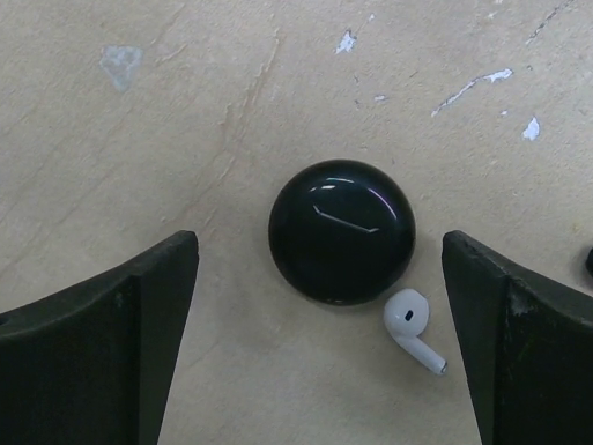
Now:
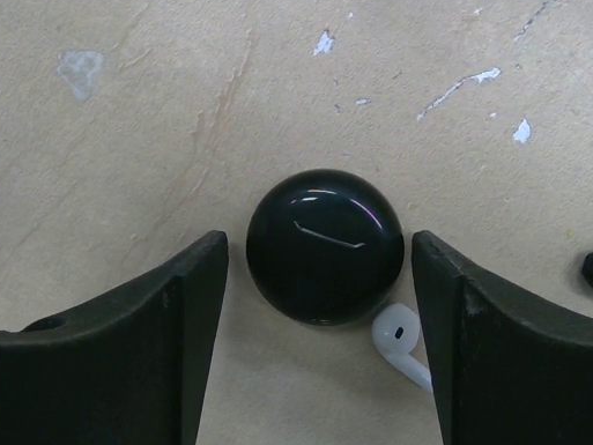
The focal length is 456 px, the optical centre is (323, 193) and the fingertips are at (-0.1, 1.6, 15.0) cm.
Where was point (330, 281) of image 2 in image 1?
[345, 263]
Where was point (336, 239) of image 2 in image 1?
[352, 224]
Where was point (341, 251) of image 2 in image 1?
[357, 235]
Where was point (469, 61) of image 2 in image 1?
[483, 62]
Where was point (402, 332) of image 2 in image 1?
[412, 315]
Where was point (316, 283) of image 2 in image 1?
[332, 265]
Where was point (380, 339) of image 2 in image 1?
[391, 321]
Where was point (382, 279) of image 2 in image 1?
[393, 263]
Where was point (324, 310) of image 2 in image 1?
[339, 291]
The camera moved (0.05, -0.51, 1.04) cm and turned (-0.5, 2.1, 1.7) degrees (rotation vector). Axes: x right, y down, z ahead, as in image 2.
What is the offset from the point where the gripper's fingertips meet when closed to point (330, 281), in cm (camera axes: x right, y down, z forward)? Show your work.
Match in image 1: (345, 263)
Lens distortion: small
Without the rotation = (345, 263) rotated by (0.5, -2.1, -1.7) degrees = (330, 258)
Disparity in y = 258 - 281 = -23 px
Pixels from centre = 258 - 193 = 65 px
Depth = (focal length * move down - pixels from centre * move ahead) / disparity = (456 * (-0.51) - 65 * 1.04) / (-23) = (-232.56 - 67.6) / (-23) = -300.16 / (-23) = 13.1 cm
Right of the camera = (x - centre x) * depth / focal length = (330 - 323) * 13.1 / 456 = 0.2 cm
Down from the camera = (y - centre y) * depth / focal length = (281 - 193) * 13.1 / 456 = 2.5 cm
From the fingertips = (right, down, depth) - fingertips = (0.2, 2.5, 13.1) - (-0.1, 1.6, 15.0) = (0.3, 0.9, -1.9) cm
Is that point where the fingertips would close? yes
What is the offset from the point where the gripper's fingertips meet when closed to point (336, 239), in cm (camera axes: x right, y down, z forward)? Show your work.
Match in image 1: (352, 224)
Lens distortion: small
Without the rotation = (352, 224) rotated by (0.5, -2.1, -1.7) degrees = (336, 219)
Disparity in y = 219 - 239 = -20 px
Pixels from centre = 219 - 193 = 26 px
Depth = (focal length * move down - pixels from centre * move ahead) / disparity = (456 * (-0.51) - 26 * 1.04) / (-20) = (-232.56 - 27.04) / (-20) = -259.6 / (-20) = 13.0 cm
Right of the camera = (x - centre x) * depth / focal length = (336 - 323) * 13.0 / 456 = 0.4 cm
Down from the camera = (y - centre y) * depth / focal length = (239 - 193) * 13.0 / 456 = 1.3 cm
From the fingertips = (right, down, depth) - fingertips = (0.4, 1.3, 13.0) - (-0.1, 1.6, 15.0) = (0.5, -0.3, -2.0) cm
Is that point where the fingertips would close? maybe
